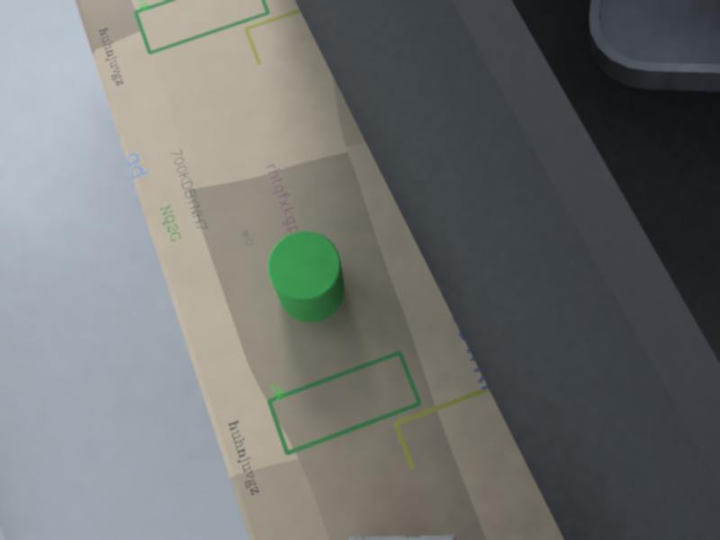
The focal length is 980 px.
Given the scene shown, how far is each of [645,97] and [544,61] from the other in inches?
7.68

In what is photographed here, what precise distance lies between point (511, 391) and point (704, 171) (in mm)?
122

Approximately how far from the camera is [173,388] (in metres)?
1.08

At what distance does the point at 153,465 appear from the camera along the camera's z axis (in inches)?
41.60

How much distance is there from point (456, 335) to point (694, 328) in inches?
6.94

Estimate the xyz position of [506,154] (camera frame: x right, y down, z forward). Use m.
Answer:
(0.030, -0.024, 0.203)

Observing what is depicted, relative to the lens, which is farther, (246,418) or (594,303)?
(246,418)

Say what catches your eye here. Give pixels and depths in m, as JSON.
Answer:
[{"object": "cylinder", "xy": [307, 275], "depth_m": 0.322}]

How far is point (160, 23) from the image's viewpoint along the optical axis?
1.269 ft

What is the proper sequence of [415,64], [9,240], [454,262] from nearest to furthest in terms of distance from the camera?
[415,64], [454,262], [9,240]

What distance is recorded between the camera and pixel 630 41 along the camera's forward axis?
33.0 cm

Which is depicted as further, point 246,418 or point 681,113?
point 681,113

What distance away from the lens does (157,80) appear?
0.38m

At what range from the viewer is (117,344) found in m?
1.10

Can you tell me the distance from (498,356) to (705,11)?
0.14 m

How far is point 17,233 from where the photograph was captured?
113.6 centimetres

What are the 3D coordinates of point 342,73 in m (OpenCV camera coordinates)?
(-0.006, -0.071, 0.354)

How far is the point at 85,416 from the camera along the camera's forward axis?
3.523ft
